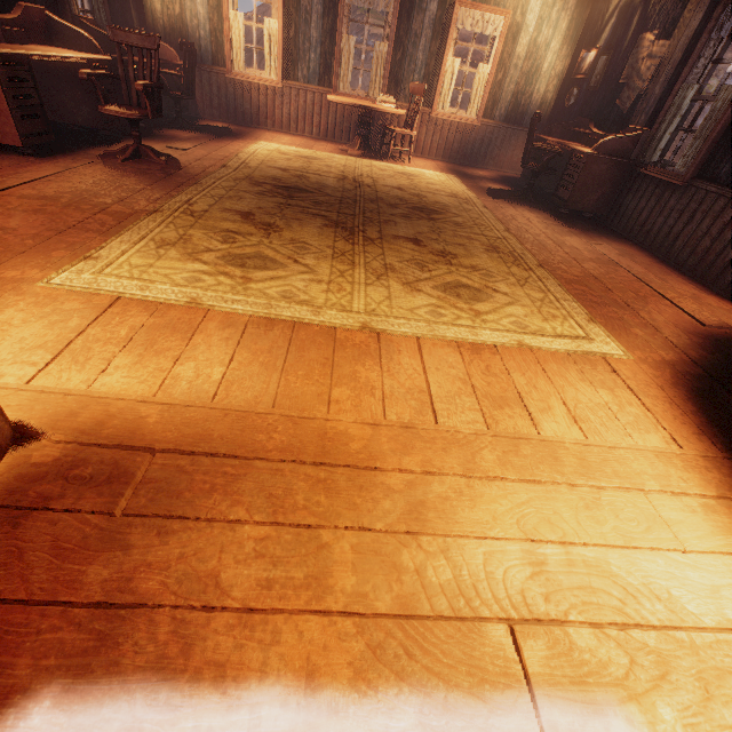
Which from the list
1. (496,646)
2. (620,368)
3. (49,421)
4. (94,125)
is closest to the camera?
(496,646)

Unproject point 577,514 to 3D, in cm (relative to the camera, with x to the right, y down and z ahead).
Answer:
(80, 56, 139)

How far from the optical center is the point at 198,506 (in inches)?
46.7

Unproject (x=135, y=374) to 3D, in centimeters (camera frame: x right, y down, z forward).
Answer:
(-101, 4, 160)

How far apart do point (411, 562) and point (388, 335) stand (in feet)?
4.21

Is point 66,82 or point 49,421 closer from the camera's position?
point 49,421

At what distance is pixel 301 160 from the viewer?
5.44m

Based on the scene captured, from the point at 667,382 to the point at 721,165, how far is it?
344 centimetres

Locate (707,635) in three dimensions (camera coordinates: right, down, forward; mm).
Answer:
(1046, 825, 1121)

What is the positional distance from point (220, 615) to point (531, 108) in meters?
9.53

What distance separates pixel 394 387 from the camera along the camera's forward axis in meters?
1.80

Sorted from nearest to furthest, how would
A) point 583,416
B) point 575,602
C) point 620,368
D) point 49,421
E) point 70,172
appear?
point 575,602, point 49,421, point 583,416, point 620,368, point 70,172

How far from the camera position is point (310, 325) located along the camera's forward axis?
2115 millimetres

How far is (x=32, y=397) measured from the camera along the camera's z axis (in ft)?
4.65

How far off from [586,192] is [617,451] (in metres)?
5.04

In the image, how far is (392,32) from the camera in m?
6.64

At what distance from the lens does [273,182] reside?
4.23 m

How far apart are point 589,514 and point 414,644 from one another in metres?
0.85

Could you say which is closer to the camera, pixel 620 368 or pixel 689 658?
pixel 689 658

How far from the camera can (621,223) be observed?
5.19 metres

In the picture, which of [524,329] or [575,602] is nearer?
[575,602]

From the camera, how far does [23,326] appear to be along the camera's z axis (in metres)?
1.73

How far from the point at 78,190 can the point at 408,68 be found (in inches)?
259
